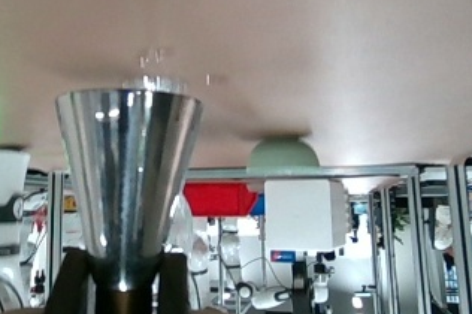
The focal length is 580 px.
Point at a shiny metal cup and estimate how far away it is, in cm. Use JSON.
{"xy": [130, 138], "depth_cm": 13.9}
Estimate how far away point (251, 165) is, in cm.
104.6
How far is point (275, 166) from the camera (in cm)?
100.5
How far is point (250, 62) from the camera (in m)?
0.497
